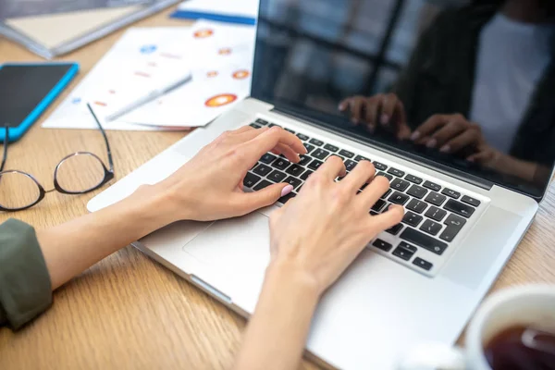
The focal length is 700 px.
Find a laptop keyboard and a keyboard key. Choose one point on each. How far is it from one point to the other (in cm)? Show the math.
Laptop keyboard: at (404, 191), depth ≈ 70.3 cm
Keyboard key: at (423, 240), depth ≈ 65.0 cm
Gap across the image ≈ 4.7 cm
Depth gap = 70.3 - 65.0 = 5.3 cm
Straight-line distance = √(gap across the image² + depth gap²) = √(4.7² + 5.3²) = 7.1 cm
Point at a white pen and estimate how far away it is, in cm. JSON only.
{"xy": [148, 98], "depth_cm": 90.4}
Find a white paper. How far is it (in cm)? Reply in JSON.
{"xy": [126, 77], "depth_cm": 96.3}
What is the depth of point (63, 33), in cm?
107.3
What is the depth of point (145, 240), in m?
0.679
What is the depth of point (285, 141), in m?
0.732
